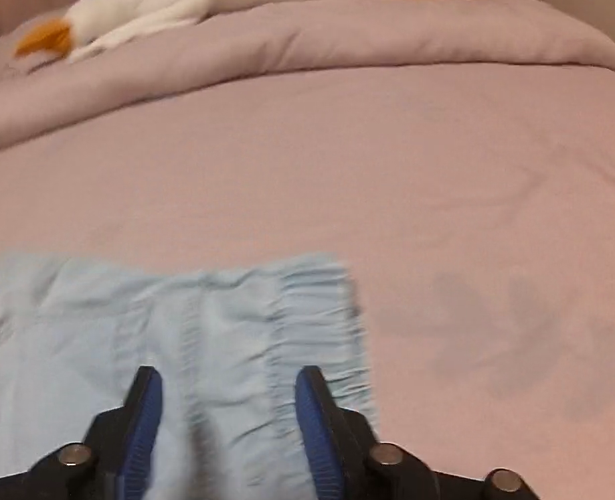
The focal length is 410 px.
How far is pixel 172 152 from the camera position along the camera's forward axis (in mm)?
389

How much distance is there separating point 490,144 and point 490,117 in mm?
62

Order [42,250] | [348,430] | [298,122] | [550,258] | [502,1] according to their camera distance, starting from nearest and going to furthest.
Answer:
[348,430] → [550,258] → [42,250] → [298,122] → [502,1]

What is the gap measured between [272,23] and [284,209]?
1.135 ft

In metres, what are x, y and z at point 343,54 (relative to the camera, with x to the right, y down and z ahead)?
(0.056, -0.255, 0.500)

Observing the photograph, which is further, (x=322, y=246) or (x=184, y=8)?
(x=184, y=8)

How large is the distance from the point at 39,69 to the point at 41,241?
0.515 meters

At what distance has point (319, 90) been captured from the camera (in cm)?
46.4

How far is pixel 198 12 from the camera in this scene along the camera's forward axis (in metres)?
0.579

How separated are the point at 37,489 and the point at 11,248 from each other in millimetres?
331

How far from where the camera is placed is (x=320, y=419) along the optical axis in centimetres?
8.8

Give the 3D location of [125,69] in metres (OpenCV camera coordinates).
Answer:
(-0.236, -0.249, 0.482)

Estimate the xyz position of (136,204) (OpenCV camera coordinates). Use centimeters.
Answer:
(-14.3, -4.0, 32.7)

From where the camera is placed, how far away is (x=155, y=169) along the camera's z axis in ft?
1.210

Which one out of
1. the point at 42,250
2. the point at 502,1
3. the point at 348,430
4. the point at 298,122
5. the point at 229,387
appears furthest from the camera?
the point at 502,1

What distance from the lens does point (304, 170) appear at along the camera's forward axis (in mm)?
340

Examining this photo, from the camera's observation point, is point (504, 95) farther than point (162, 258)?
Yes

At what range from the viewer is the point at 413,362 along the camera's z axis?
0.649 feet

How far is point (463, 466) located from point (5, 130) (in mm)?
658

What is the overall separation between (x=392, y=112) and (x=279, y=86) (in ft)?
0.510

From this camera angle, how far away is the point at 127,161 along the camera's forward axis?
390 mm

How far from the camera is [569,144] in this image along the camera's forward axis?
0.340 m

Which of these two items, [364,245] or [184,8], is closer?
[364,245]
